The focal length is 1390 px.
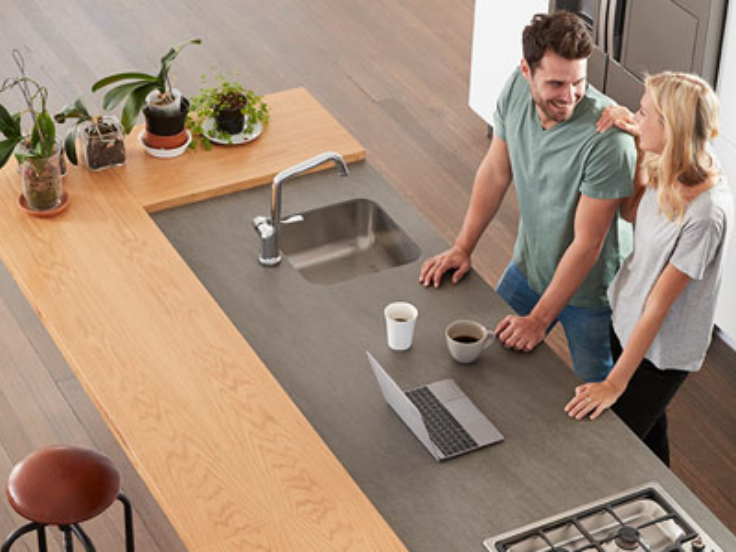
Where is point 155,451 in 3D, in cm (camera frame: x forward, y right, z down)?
(312, -47, 39)

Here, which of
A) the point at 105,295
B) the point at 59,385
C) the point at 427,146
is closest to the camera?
the point at 105,295

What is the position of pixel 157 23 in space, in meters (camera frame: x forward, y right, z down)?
(6.90, -1.04, -1.25)

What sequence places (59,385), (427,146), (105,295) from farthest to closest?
1. (427,146)
2. (59,385)
3. (105,295)

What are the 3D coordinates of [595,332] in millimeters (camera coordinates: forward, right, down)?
(3670, 602, 149)

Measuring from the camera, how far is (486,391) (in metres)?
3.29

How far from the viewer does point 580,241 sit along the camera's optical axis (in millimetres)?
3403

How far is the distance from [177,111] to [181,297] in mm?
721

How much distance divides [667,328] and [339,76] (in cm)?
342

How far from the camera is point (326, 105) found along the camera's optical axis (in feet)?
20.5

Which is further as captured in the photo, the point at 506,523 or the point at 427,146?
the point at 427,146

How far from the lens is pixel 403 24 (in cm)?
694

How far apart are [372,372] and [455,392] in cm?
22

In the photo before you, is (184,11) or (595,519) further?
(184,11)

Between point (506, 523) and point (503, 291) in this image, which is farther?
point (503, 291)

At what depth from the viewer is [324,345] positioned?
3.45 meters

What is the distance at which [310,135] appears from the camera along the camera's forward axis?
426cm

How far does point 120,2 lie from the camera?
7.08 meters

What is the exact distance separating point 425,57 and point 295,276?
3198mm

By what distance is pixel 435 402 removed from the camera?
10.6ft

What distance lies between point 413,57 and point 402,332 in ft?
11.5

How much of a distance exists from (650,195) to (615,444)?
1.91 feet

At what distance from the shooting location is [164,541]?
409 cm
